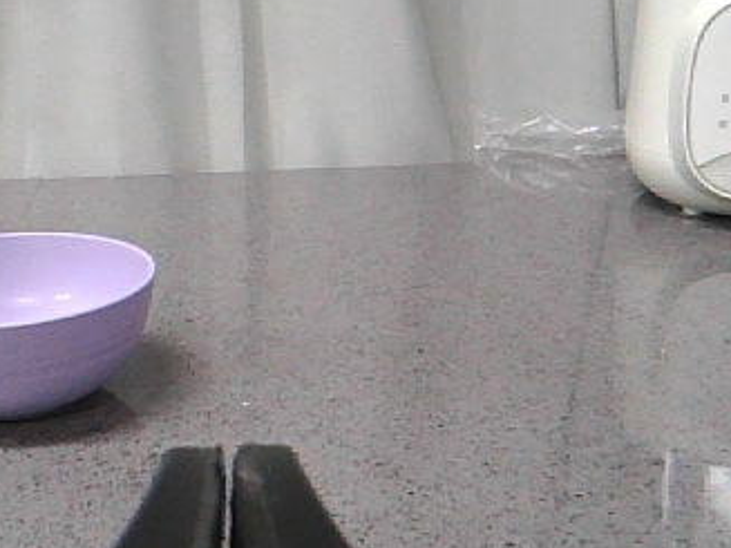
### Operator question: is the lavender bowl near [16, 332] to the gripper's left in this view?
yes

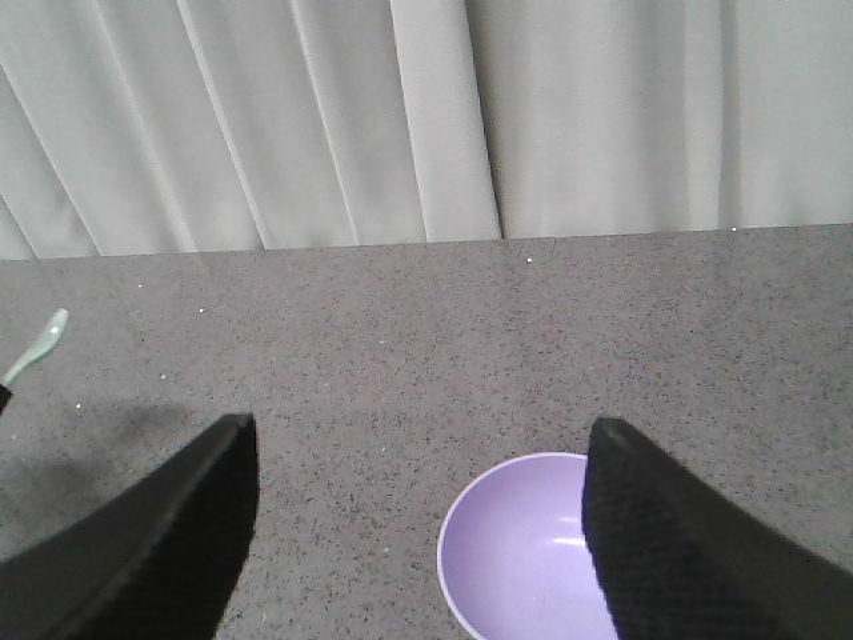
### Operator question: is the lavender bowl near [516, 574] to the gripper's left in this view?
no

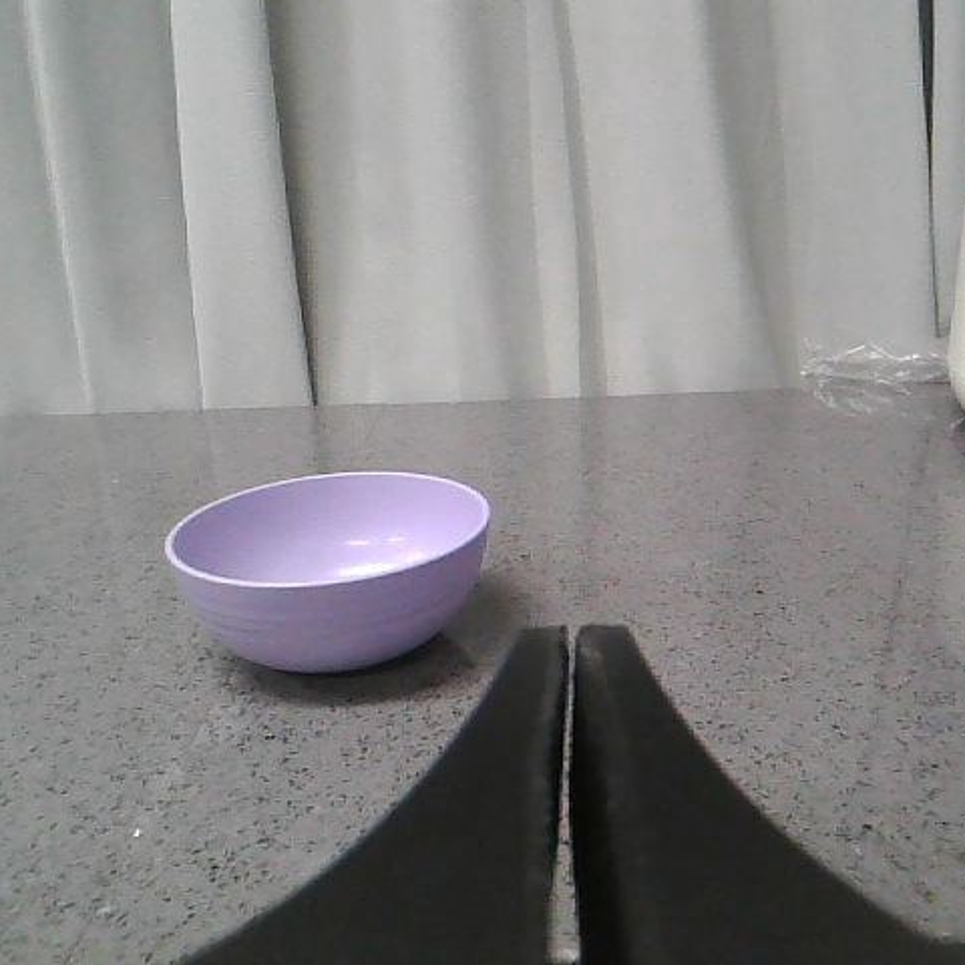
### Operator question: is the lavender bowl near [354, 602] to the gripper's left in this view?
yes

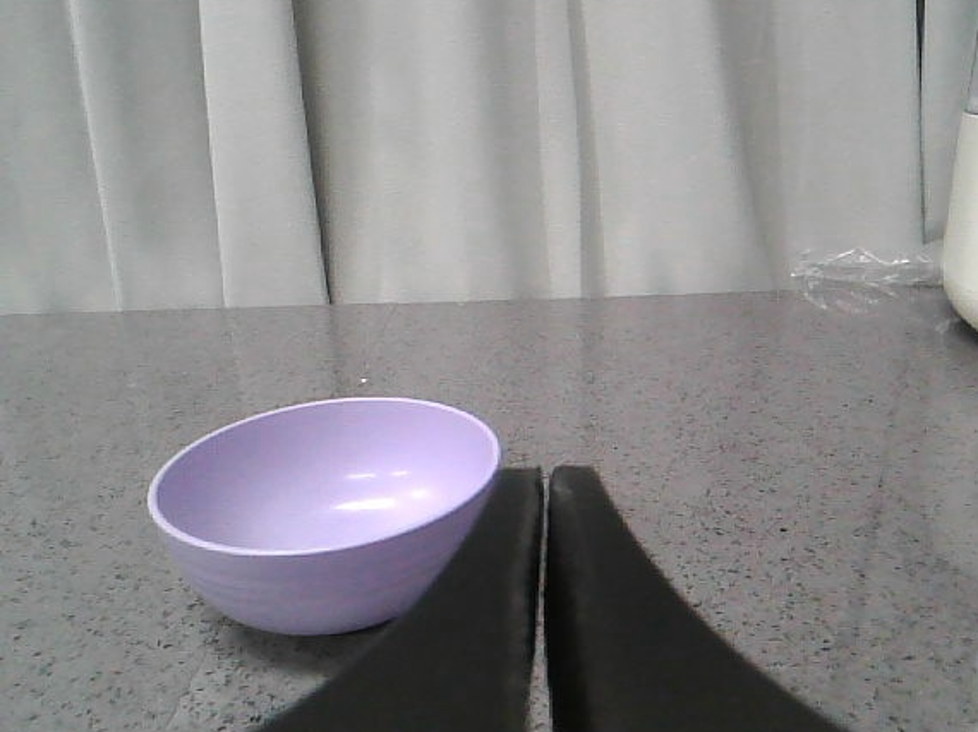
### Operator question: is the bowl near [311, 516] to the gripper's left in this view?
yes

